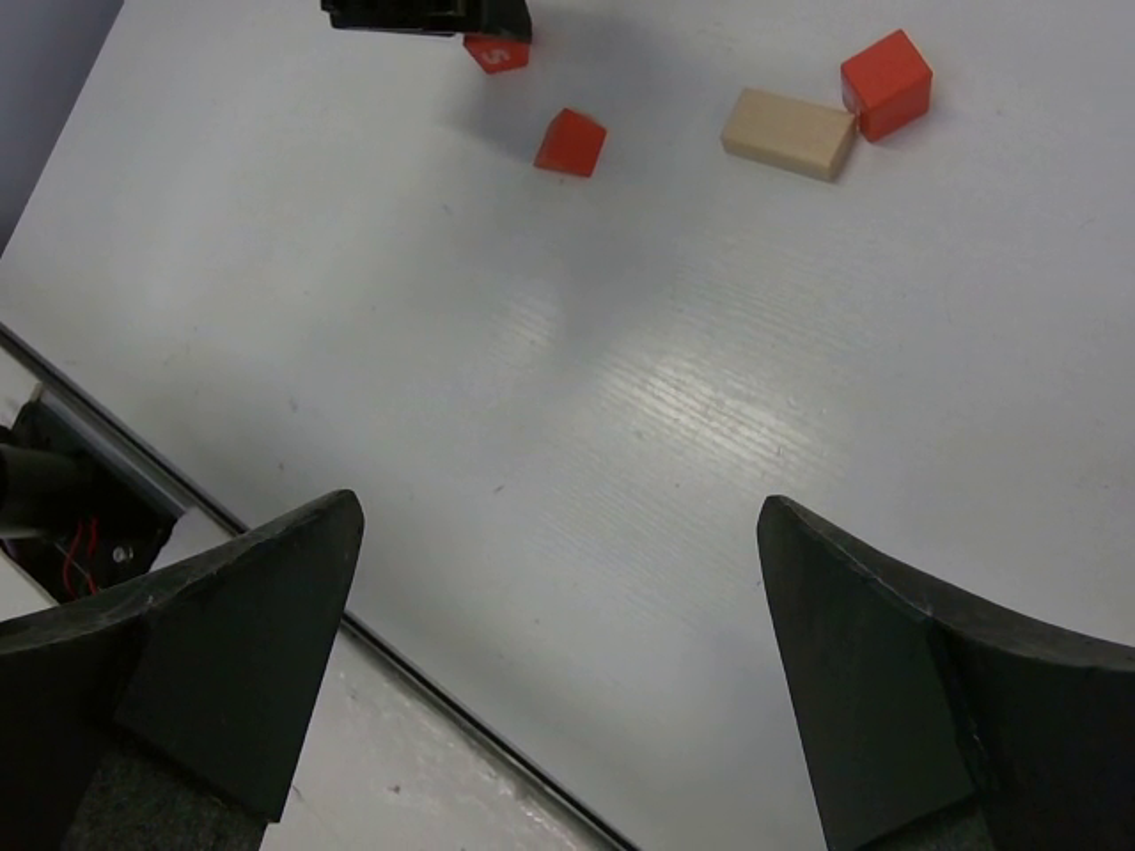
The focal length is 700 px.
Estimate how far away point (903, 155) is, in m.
0.325
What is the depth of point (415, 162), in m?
0.442
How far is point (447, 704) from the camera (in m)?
0.372
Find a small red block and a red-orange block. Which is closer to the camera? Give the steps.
Small red block: at (573, 140), depth ≈ 38.8 cm
Red-orange block: at (889, 78), depth ≈ 30.3 cm
Depths: 30.3 < 38.8
Closer: red-orange block
